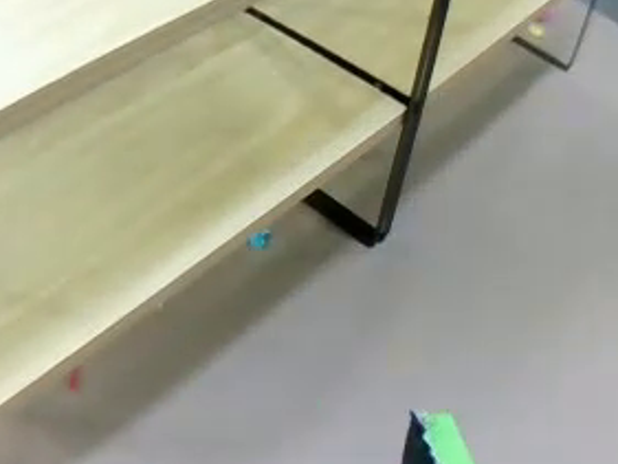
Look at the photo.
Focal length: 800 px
<question>Distance from camera: which is greater, point (64, 451) or point (319, 38)?</question>
<answer>point (319, 38)</answer>
<question>Tell me how far into the scene point (509, 295) sits, measured from the camera. I need it in millimeters.</question>
<answer>699</answer>
<question>Say the depth of point (502, 392). I need it in millimeters.</question>
<answer>631</answer>
<question>For this image, determine the depth of point (218, 58). I need it in millimeters.</question>
<answer>608</answer>
<question>Depth to point (238, 278), please. I need it in millimeters.</question>
<answer>672</answer>
